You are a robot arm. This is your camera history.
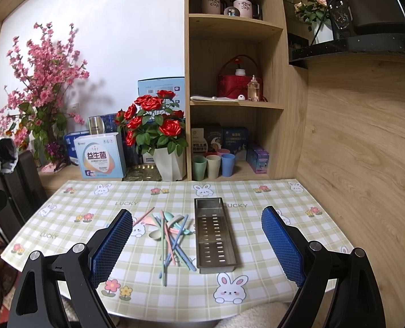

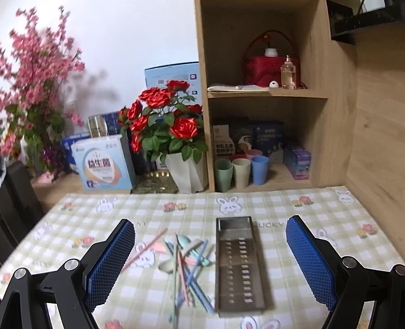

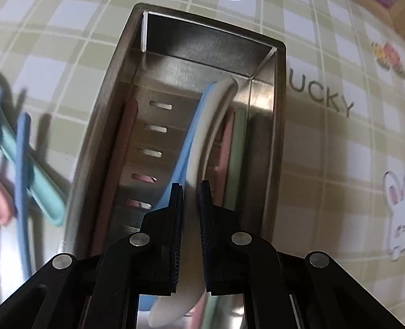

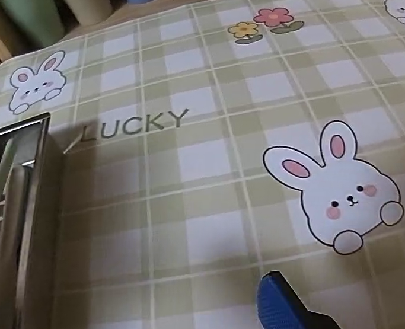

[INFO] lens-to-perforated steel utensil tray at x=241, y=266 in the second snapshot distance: 0.439 metres
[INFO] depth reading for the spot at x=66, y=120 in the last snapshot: 0.319 metres
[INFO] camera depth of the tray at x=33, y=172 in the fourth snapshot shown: 0.228 metres
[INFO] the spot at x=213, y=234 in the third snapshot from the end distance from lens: 0.552 metres
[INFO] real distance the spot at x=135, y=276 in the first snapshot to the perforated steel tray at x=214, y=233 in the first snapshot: 0.264 metres
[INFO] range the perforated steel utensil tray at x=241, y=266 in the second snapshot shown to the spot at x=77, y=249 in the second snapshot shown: 0.471 metres
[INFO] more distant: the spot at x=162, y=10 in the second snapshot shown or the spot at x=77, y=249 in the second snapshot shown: The spot at x=162, y=10 in the second snapshot shown
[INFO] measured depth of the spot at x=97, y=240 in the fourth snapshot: 0.235 metres
